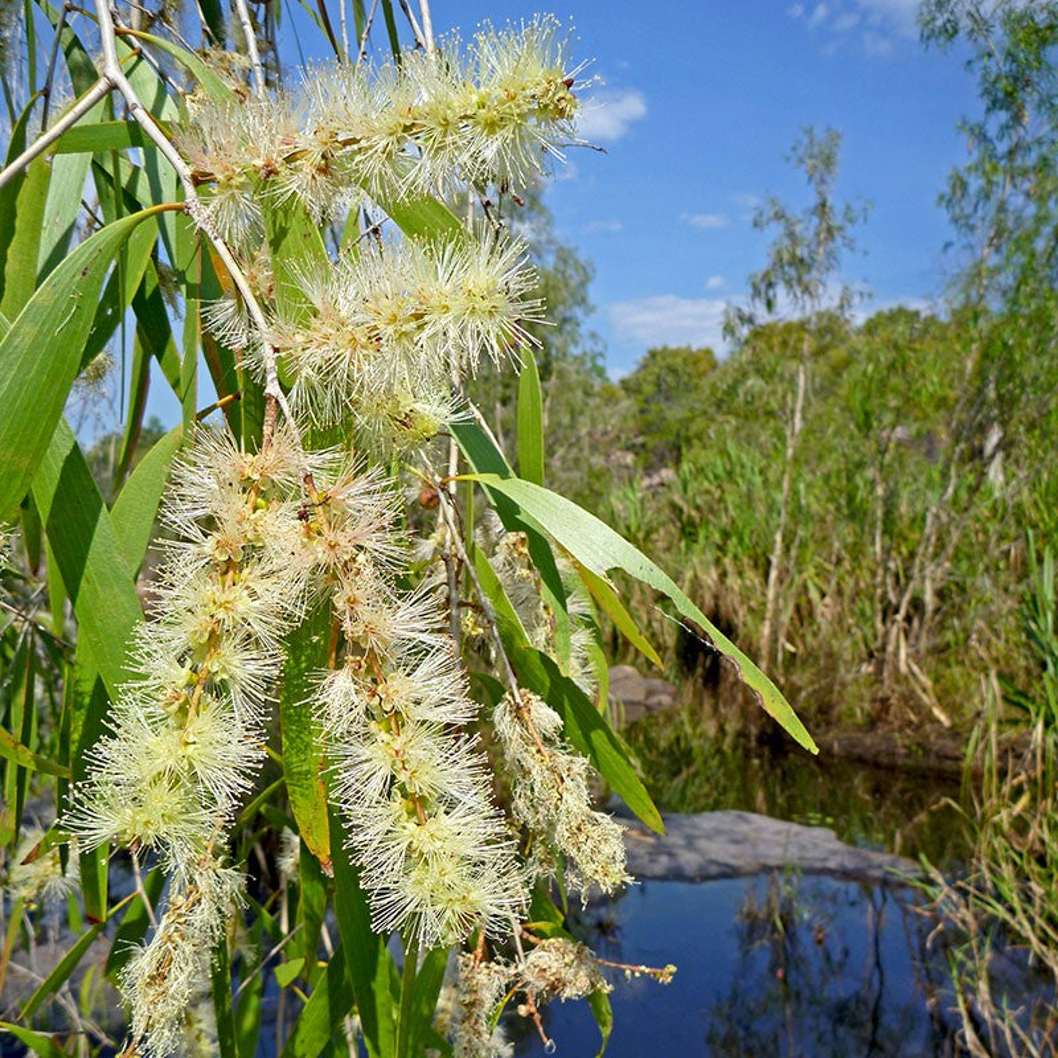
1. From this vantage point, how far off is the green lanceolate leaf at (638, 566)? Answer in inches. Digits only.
11.6
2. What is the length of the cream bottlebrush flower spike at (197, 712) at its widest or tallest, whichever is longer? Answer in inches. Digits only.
5.0
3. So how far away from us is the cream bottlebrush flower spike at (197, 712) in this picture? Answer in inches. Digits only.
10.9
